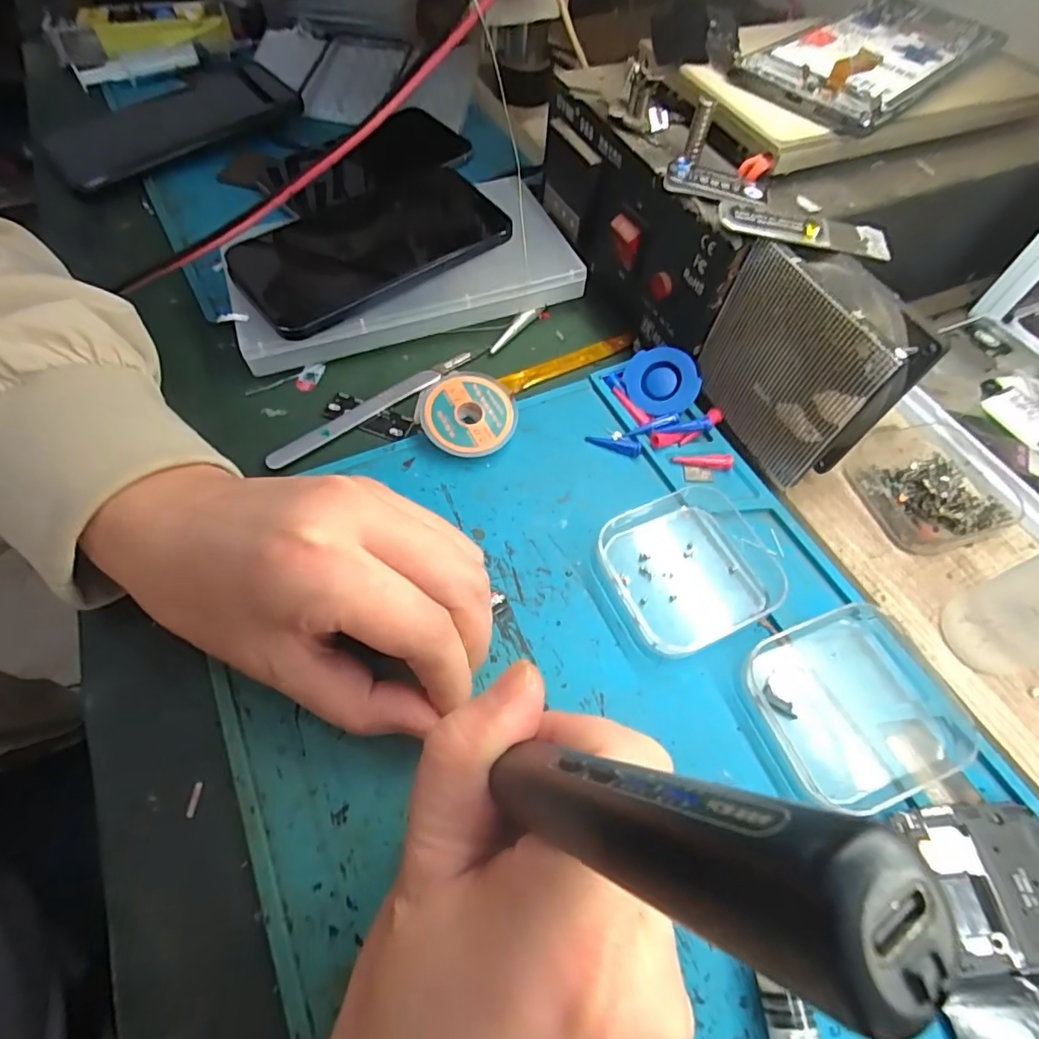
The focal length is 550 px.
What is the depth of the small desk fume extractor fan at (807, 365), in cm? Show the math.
Edges: (883, 283), (732, 437)
True span ≈ 9.6 cm
Span in the image = √((883 − 732)² + (437 − 283)²) = 216 px
Distance = focal length × true span / span in the image = 550 × 9.6 / 216 = 24.4 cm
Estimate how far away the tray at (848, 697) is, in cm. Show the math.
Edges: (809, 620), (911, 797)
True span ≈ 7.7 cm
Span in the image = √((911 − 809)² + (797 − 620)²) = 204 px
Distance = focal length × true span / span in the image = 550 × 7.7 / 204 = 20.8 cm
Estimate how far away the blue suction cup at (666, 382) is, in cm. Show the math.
Edges: (621, 380), (700, 380)
True span ≈ 4.0 cm
Span in the image = 700 − 621 = 79 px
Distance = focal length × true span / span in the image = 550 × 4.0 / 79 = 27.8 cm
